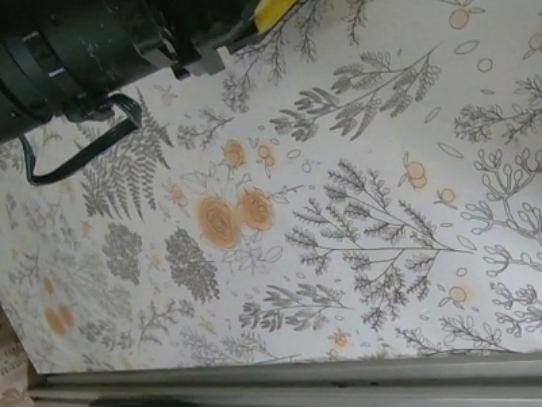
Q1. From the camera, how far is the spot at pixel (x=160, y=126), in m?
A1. Roughly 0.384 m.

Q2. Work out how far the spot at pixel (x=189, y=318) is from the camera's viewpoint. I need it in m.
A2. I'd say 0.445 m.

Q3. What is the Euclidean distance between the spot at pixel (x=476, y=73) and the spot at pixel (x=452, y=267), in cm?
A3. 9.8 cm

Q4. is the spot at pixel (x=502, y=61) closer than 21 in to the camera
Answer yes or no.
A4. yes

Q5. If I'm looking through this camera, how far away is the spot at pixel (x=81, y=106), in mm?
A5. Estimated at 221 mm.

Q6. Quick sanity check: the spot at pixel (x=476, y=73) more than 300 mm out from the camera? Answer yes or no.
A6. no

